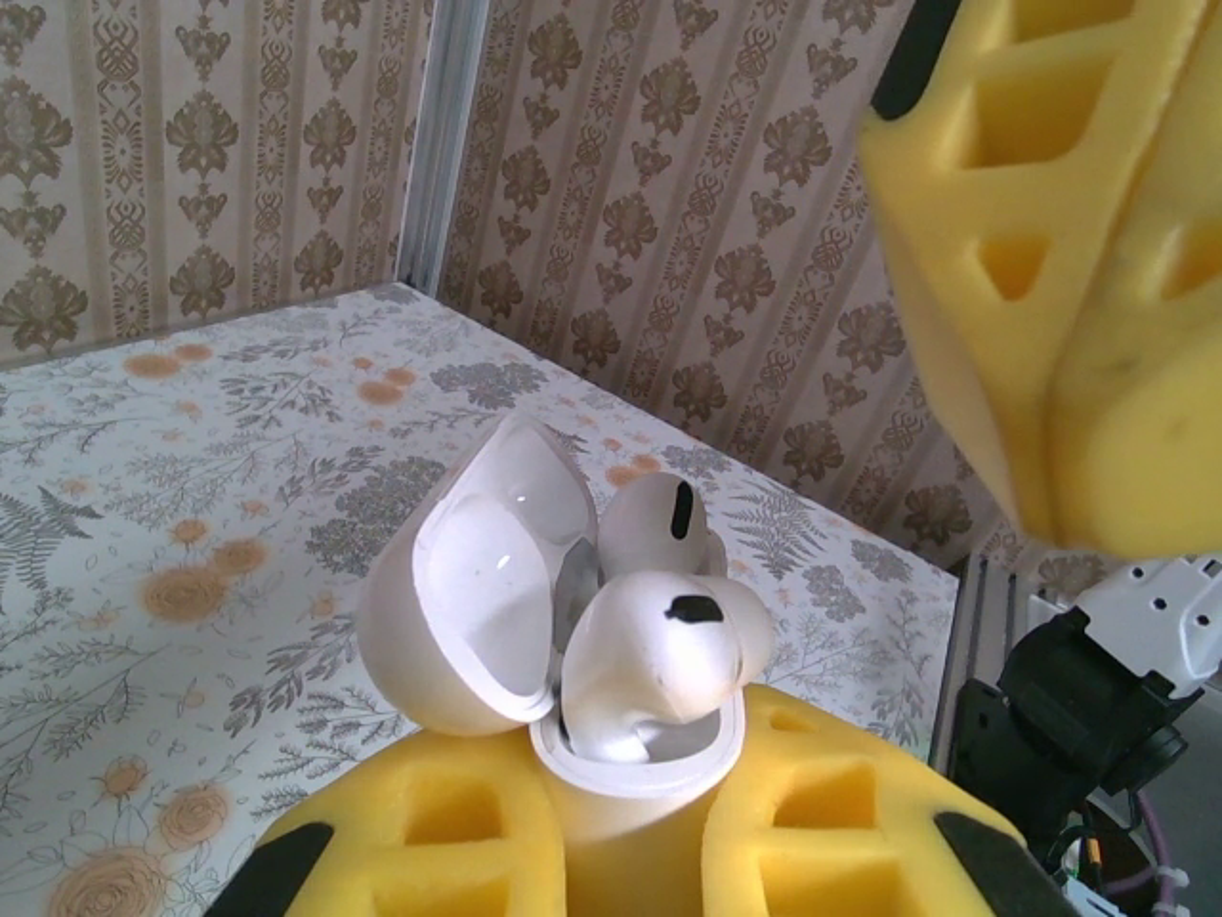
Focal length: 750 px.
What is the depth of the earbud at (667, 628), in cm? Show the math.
Physical span ~ 1.5 cm
Opposite edges: (667, 572), (667, 725)
Apparent span = 725 - 572 = 153 px
Depth = focal length * physical span / apparent span = 750 * 1.5 / 153 = 7.4 cm
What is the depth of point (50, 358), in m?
0.592
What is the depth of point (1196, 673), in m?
0.372
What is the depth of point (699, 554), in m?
0.092
